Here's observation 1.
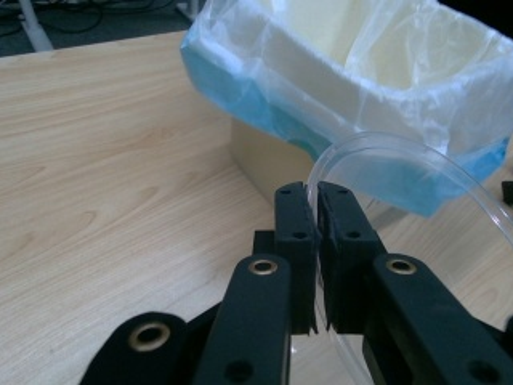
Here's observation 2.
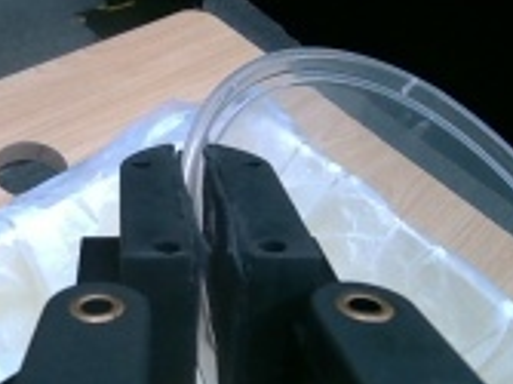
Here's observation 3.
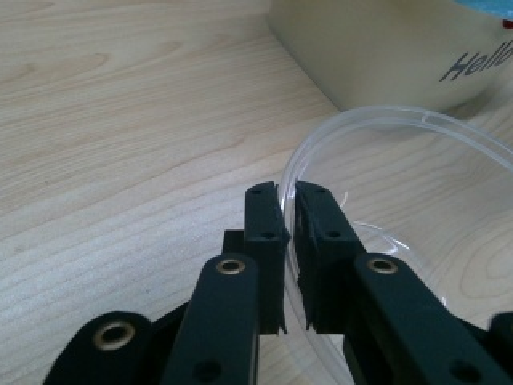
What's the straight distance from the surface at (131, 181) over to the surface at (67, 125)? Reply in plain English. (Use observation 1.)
I get 92 millimetres.

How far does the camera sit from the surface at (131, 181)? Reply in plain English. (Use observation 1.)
Around 293 millimetres.

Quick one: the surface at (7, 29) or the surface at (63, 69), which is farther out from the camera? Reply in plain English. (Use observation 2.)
I'd go with the surface at (7, 29).

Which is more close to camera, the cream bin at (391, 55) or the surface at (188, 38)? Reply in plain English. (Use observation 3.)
Going with the cream bin at (391, 55).

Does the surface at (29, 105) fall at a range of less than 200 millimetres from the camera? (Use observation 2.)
no

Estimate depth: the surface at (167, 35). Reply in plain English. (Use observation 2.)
The camera is 555 millimetres from the surface at (167, 35).

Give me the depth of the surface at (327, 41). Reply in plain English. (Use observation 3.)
222 millimetres from the camera.

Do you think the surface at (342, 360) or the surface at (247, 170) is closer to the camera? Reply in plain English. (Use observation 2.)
I'd say the surface at (342, 360).

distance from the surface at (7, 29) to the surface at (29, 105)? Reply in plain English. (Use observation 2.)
The distance is about 1151 millimetres.

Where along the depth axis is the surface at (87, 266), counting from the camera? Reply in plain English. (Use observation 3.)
Approximately 146 millimetres.

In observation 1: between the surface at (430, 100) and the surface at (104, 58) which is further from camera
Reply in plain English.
I think the surface at (104, 58).

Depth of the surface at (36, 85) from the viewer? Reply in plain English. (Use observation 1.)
Somewhere near 354 millimetres.

